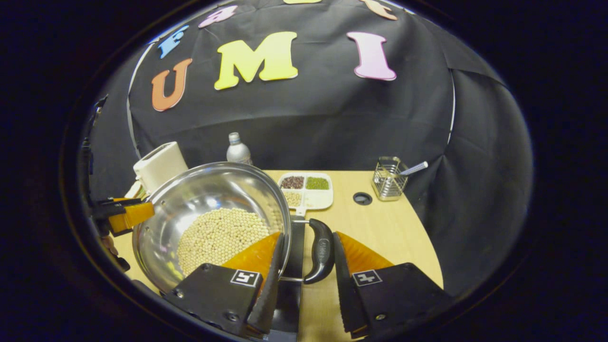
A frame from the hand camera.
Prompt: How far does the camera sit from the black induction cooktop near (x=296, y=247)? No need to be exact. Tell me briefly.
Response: From the viewpoint of this photo, the black induction cooktop near (x=296, y=247) is 24 cm away.

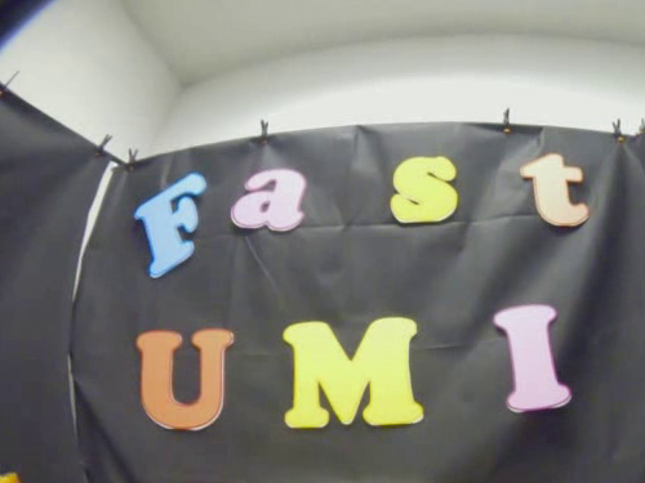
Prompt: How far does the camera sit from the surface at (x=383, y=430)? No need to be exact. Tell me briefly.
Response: From the viewpoint of this photo, the surface at (x=383, y=430) is 93 cm away.

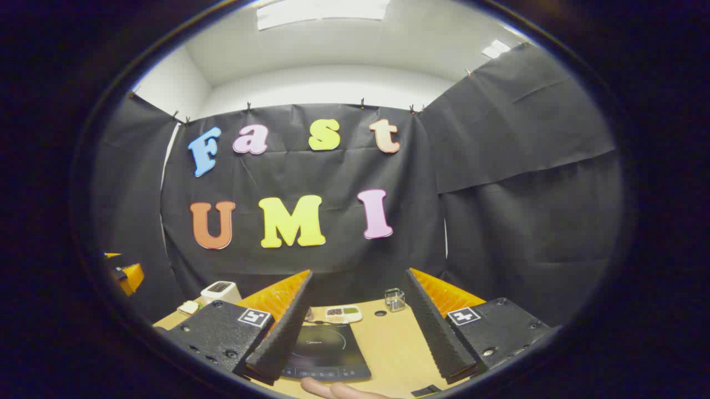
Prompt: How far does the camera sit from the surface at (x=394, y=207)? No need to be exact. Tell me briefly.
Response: From the viewpoint of this photo, the surface at (x=394, y=207) is 105 cm away.

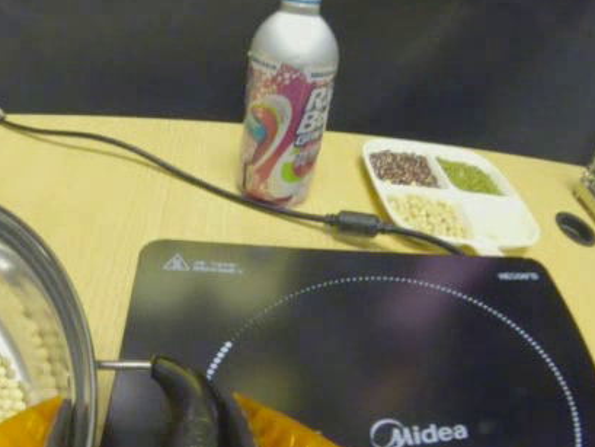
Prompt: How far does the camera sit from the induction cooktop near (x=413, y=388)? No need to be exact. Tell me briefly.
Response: From the viewpoint of this photo, the induction cooktop near (x=413, y=388) is 22 cm away.

